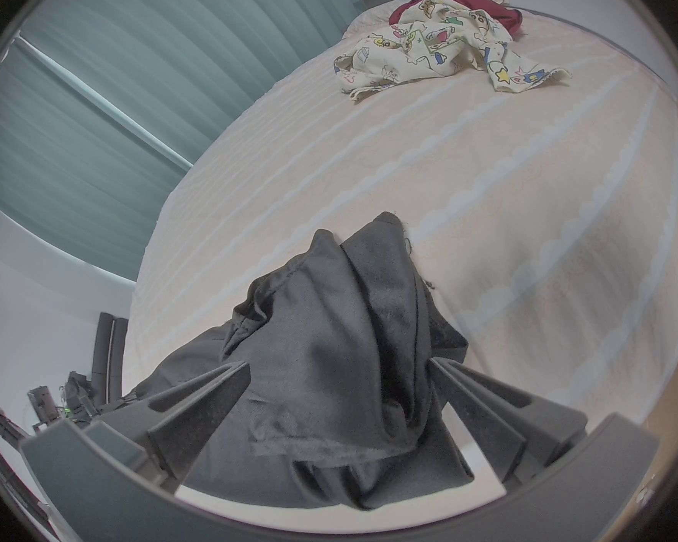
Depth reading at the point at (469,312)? 4.6 in
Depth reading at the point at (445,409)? 3.8 in
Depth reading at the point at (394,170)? 7.3 in
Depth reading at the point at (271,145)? 14.4 in
